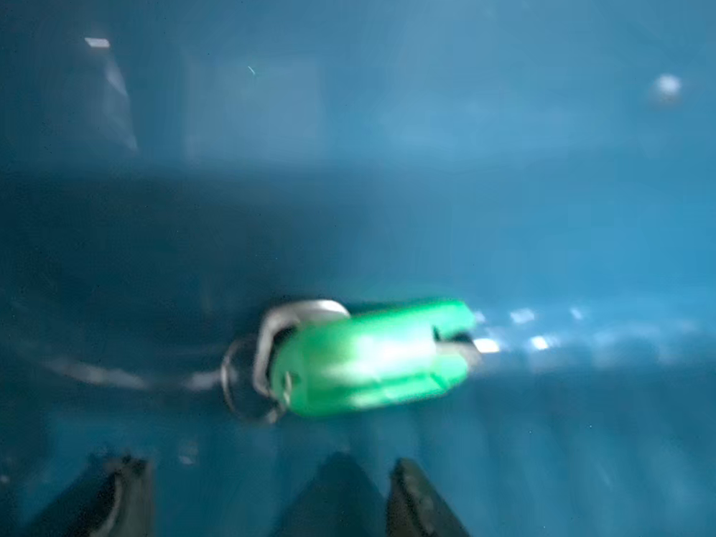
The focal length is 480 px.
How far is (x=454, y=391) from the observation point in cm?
12.4

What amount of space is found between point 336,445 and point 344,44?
84 millimetres

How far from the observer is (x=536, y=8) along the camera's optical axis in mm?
70

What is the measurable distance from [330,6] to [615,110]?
0.164 ft

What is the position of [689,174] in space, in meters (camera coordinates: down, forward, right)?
(-0.017, 0.098, 0.058)

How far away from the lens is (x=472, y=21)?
0.070m

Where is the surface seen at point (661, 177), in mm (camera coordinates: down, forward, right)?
(-16, 98, 54)

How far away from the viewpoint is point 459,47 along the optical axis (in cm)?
7.2

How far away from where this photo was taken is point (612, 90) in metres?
0.082

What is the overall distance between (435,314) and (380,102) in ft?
0.173

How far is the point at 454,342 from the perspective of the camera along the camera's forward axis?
4.68 inches

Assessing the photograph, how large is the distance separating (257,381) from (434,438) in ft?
0.140

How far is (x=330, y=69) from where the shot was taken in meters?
0.071

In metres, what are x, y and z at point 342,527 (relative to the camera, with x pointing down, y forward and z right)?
(0.049, 0.107, -0.005)

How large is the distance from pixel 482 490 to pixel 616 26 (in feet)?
0.291

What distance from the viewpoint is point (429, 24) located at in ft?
0.226

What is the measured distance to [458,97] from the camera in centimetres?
7.7
